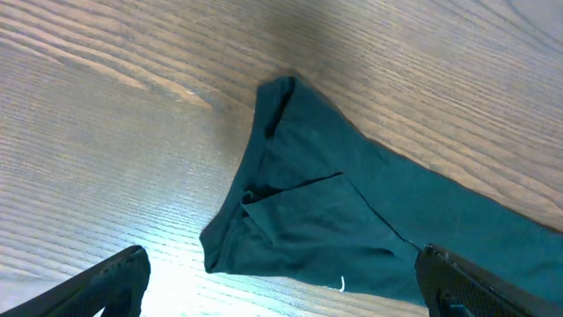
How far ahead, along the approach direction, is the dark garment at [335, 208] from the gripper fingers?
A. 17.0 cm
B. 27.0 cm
A
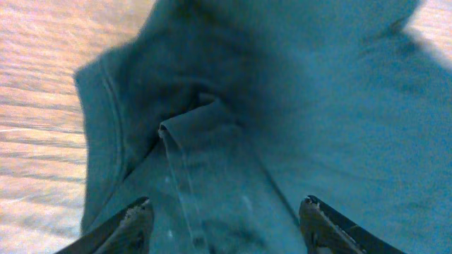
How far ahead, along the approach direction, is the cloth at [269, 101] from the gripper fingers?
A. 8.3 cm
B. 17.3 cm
A
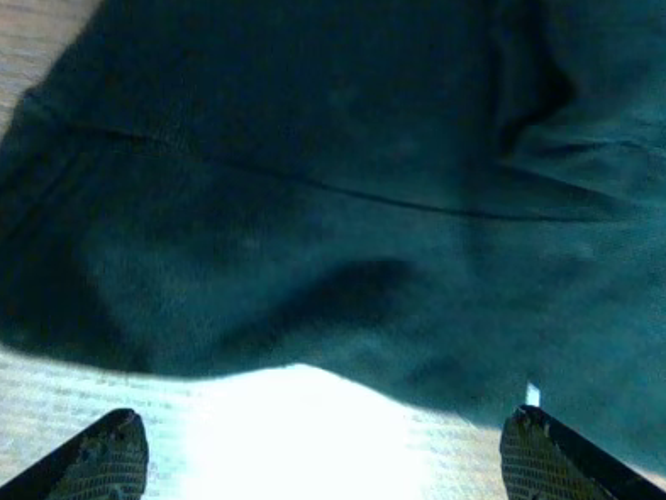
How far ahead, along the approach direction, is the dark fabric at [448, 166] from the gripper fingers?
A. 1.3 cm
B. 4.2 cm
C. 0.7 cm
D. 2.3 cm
B
